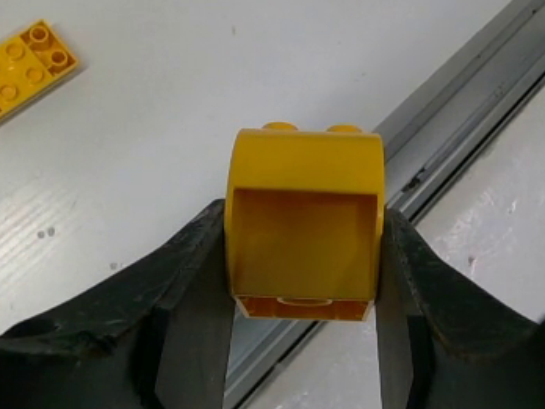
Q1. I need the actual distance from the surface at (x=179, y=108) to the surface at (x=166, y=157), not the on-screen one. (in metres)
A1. Roughly 0.031 m.

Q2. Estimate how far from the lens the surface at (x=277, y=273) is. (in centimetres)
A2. Roughly 13.2 cm.

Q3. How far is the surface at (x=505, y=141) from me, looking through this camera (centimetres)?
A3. Roughly 43.8 cm.

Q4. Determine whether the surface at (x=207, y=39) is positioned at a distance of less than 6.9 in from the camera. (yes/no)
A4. No.

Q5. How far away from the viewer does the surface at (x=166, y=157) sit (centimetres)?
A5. Roughly 37.5 cm.

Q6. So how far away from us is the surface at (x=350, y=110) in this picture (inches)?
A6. Roughly 16.2 in.

